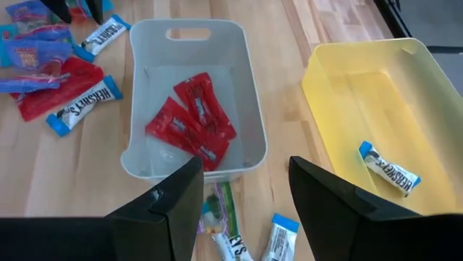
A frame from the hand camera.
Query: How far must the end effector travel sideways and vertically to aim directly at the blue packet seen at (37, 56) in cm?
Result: Shift 27 centimetres left and 3 centimetres up.
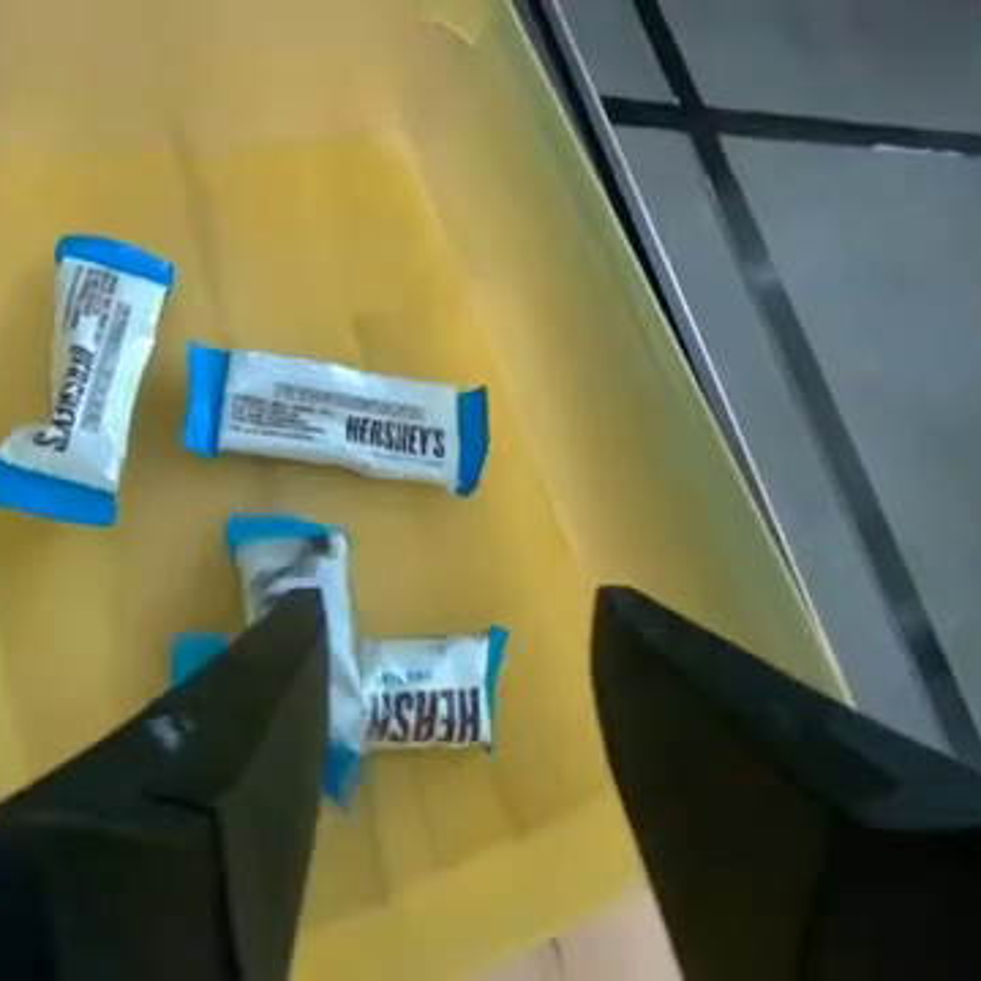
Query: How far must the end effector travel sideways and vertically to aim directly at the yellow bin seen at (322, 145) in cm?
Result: Shift 4 centimetres left and 6 centimetres up.
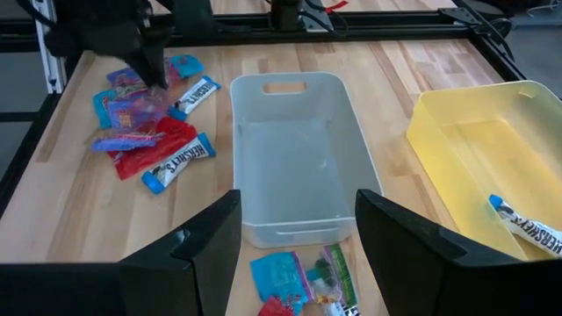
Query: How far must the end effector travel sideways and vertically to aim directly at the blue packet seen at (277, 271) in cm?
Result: Shift 1 centimetre left and 15 centimetres down.
